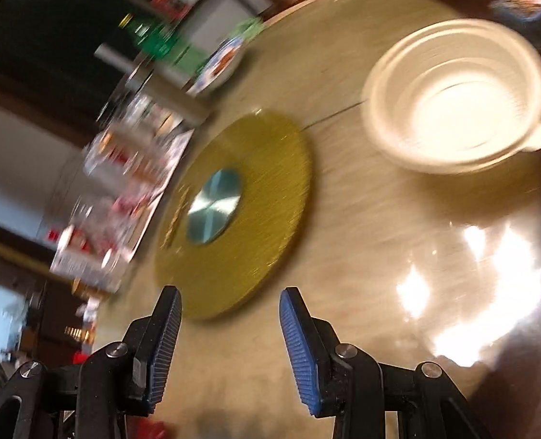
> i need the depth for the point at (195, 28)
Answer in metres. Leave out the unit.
1.359
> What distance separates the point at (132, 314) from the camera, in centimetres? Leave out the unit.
52.1
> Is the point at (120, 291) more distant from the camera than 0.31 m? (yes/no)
Yes.
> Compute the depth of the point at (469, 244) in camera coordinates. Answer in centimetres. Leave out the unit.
19.2
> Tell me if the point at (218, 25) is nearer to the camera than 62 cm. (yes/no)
No.
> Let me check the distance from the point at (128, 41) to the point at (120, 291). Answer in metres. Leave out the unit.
1.429
